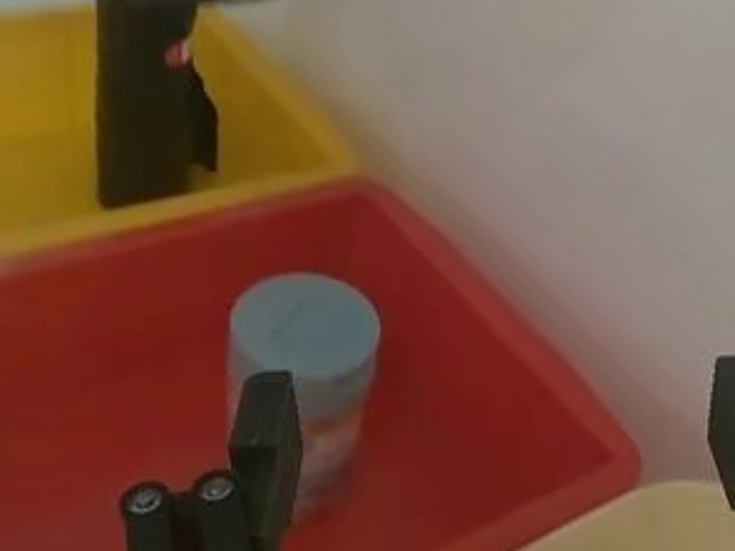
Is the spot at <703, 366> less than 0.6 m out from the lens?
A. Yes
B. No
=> A
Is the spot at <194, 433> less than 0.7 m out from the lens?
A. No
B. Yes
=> B
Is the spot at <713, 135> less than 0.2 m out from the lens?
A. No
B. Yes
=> A
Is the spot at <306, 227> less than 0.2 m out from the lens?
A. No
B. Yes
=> A
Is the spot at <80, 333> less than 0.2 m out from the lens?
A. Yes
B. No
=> B
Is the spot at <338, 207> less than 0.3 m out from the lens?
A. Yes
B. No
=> B
